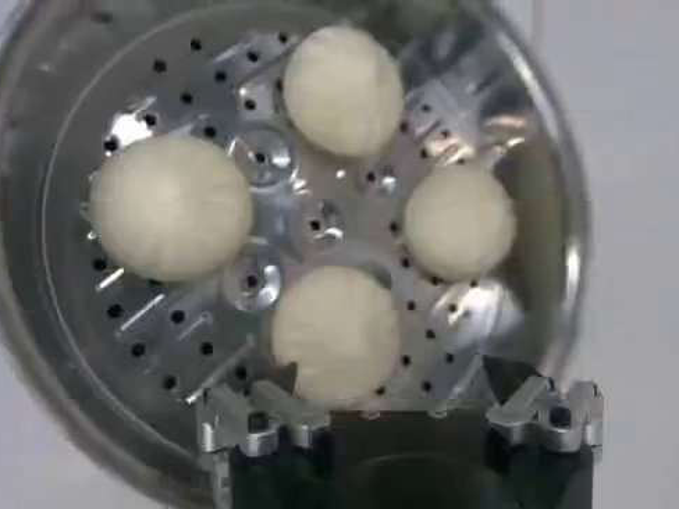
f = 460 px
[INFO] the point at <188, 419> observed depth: 24.0 cm.
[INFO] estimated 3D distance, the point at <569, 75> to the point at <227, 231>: 46.1 cm.
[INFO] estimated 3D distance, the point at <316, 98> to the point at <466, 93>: 10.7 cm.
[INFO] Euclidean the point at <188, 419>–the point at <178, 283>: 7.1 cm.
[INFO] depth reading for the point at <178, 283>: 24.9 cm.
